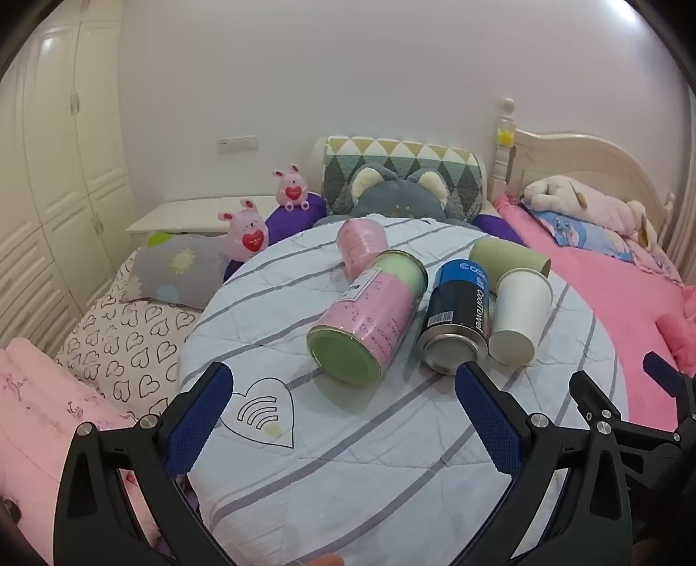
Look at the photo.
Query: Let me know the depth of the point at (x=171, y=92). Measure in cm. Digits only.
Result: 98
Query: how far the point at (x=365, y=190) from the point at (x=373, y=191)
Measure in cm. Digits only.
Result: 3
Query: In this picture, how far from the camera is the point at (x=537, y=119), in cm? Digits only.
Result: 83
Query: Find the distance between the point at (x=365, y=190) and the camera. Measure in cm. Digits only.
Result: 93
Query: Where along the depth axis is the point at (x=519, y=101), counting from the camera, in cm? Digits only.
Result: 81
Query: depth of the point at (x=461, y=93)
Measure in cm. Digits only.
Result: 87
Query: Estimate the camera's range to the point at (x=373, y=191). Measure in cm. Digits only.
Result: 92
Query: camera to the point at (x=321, y=147) distance pls
Measure in cm. Digits only.
Result: 102
